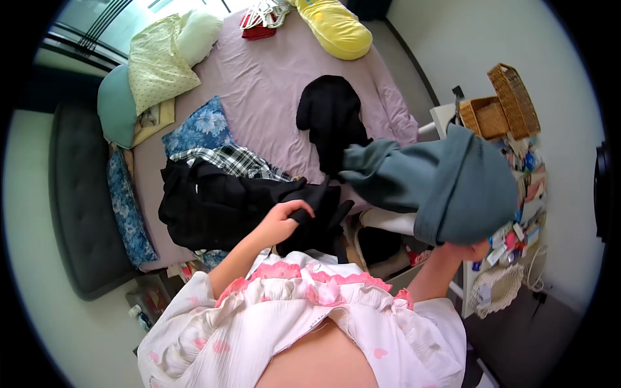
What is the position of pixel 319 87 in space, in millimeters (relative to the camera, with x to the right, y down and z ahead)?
(55, -476, 813)

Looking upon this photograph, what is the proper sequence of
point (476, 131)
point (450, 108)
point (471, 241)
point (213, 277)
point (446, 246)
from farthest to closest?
point (450, 108)
point (476, 131)
point (213, 277)
point (446, 246)
point (471, 241)

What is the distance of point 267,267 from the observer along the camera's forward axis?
25.2 centimetres

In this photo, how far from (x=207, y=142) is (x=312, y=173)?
500mm

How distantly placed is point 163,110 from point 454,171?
1257mm

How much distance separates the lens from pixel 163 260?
0.94 metres

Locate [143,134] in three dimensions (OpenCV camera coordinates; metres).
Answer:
(-0.971, -0.346, 0.851)

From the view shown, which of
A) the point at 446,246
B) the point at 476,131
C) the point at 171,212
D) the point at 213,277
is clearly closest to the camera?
the point at 446,246

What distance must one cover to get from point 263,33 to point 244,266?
1095 mm

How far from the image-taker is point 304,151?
2.914ft

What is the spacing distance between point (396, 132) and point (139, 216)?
1.53 m

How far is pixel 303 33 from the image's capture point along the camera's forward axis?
0.81 meters

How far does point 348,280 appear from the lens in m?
0.28

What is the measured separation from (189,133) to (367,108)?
0.86m

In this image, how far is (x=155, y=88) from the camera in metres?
0.67

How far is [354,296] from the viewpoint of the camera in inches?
9.74

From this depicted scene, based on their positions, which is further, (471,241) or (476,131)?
(476,131)

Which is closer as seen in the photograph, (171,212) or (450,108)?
(450,108)

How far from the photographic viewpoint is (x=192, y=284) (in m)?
0.26

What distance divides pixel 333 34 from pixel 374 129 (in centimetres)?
50.3

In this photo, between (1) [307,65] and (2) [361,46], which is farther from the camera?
(1) [307,65]

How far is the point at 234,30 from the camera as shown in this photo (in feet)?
2.71

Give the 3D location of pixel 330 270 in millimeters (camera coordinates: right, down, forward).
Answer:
(40, 132, 318)
